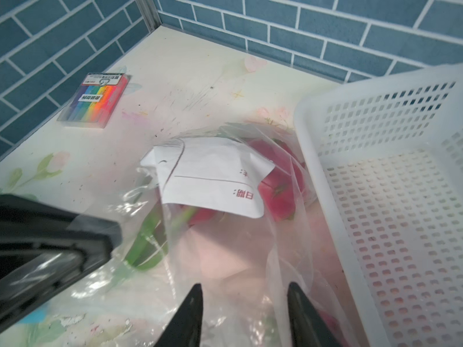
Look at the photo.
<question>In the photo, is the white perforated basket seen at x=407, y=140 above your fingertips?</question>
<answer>Yes.</answer>
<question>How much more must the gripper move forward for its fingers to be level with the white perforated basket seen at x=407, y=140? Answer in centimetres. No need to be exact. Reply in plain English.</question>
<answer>Looks like 24 centimeters.</answer>
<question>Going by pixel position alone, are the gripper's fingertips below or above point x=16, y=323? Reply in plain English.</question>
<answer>The gripper's fingertips appear above point x=16, y=323 in the 2D image.</answer>
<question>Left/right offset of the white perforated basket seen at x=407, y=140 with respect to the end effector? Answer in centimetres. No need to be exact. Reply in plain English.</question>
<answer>Maybe 26 centimeters to the right.</answer>
